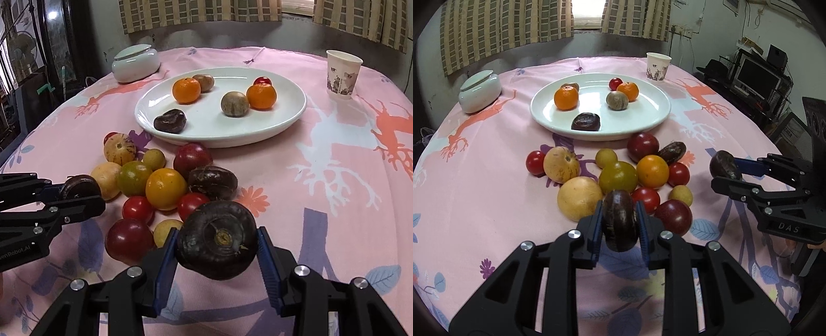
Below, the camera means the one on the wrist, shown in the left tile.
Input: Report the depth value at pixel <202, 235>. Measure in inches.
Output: approximately 4.1 inches
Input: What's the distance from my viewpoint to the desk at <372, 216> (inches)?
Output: approximately 5.7 inches
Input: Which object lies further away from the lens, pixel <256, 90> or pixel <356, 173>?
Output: pixel <256, 90>
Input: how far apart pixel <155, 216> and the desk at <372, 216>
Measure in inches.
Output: approximately 8.3 inches
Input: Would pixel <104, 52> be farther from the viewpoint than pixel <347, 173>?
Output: yes
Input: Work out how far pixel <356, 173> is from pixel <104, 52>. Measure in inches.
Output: approximately 67.0 inches
